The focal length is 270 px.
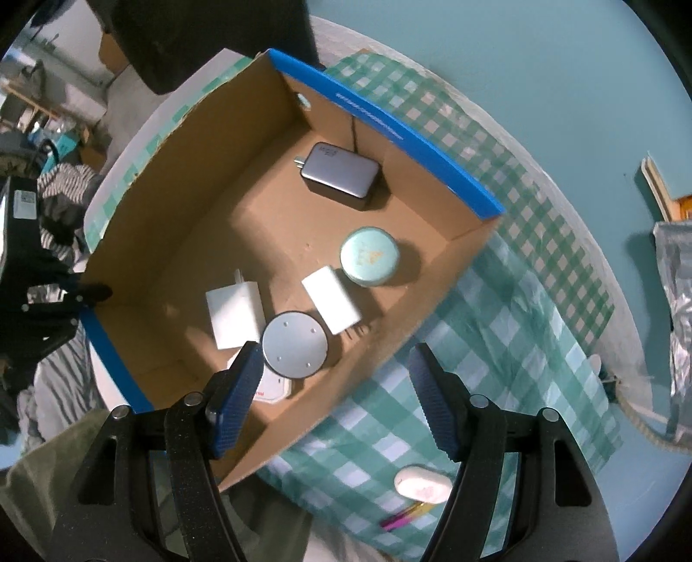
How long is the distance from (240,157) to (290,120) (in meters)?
0.070

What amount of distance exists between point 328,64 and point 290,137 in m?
0.889

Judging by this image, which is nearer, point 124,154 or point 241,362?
point 241,362

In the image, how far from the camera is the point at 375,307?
250 millimetres

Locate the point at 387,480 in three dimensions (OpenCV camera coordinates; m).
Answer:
(0.060, 0.232, 0.239)

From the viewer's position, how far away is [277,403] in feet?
0.835

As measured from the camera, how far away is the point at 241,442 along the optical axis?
23.2 cm

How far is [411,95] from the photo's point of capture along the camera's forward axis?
58.4 centimetres

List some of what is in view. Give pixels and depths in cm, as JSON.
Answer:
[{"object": "fan", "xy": [295, 344], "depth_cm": 21.8}, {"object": "green checked tablecloth", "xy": [497, 324], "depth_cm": 23.7}, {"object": "box", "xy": [411, 143], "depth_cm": 15.2}]

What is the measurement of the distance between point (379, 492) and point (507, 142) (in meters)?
0.785

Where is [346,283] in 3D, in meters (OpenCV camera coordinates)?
(0.010, 0.003, 0.253)

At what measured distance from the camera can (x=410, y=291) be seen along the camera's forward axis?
232 millimetres

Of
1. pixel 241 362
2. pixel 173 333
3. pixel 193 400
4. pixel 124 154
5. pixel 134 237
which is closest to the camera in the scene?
pixel 193 400

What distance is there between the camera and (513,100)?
1.335ft

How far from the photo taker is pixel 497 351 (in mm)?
236

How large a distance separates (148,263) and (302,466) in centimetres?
28.6

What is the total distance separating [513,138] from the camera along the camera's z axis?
50.3 centimetres

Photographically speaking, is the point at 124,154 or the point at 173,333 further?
the point at 124,154
